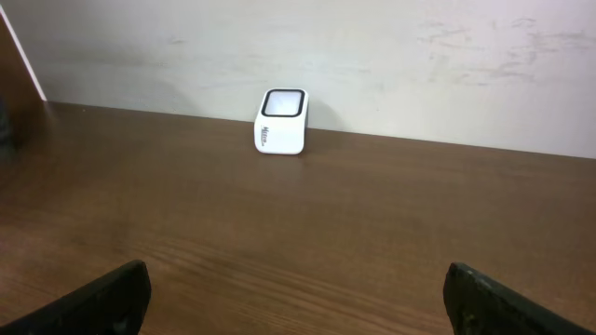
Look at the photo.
> check: width of the white scanner < 3.9 cm? Yes or no?
no
